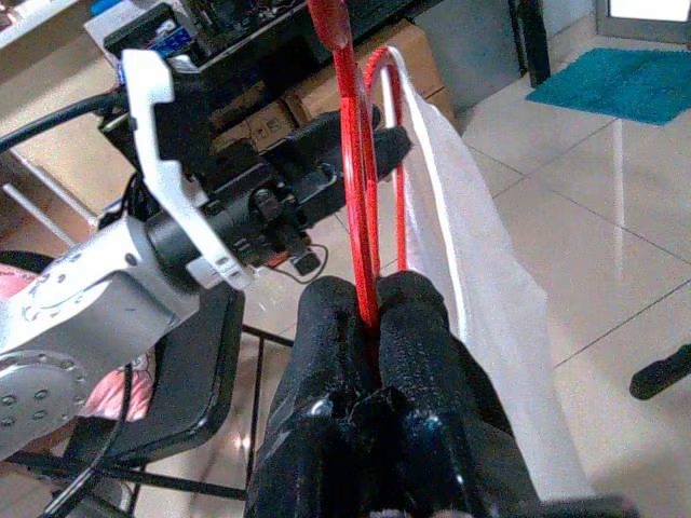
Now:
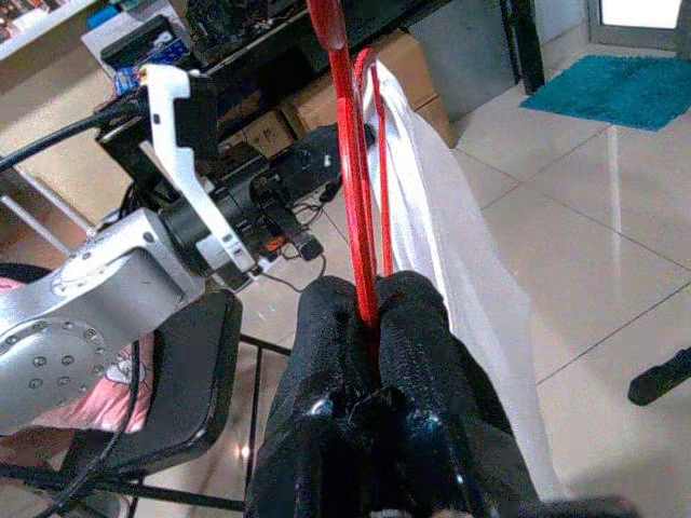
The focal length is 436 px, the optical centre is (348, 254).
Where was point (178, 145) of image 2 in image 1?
moved
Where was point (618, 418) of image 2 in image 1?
[619, 412]
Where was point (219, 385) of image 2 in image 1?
[221, 380]
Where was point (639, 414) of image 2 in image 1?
[641, 409]
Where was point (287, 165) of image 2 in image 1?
moved
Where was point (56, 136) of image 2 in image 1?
moved
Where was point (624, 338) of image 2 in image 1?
[627, 332]
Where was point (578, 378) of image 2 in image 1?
[580, 372]
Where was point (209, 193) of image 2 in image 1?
moved
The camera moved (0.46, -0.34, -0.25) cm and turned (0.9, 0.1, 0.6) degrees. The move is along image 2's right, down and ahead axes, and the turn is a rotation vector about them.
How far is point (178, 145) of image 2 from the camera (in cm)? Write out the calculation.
Same point in image 1: it moved, so can't triangulate
Depth by eye ≈ 20.6 cm
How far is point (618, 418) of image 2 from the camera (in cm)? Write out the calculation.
Same point in image 1: (619, 412)
Lens distortion: small
Corrected for the turn = (619, 412) rotated by (-0.9, -0.1, -0.6) degrees = (621, 417)
Parallax in x = 621 − 618 = 3 px, too small to triangulate
Depth by eye ≈ 83.4 cm
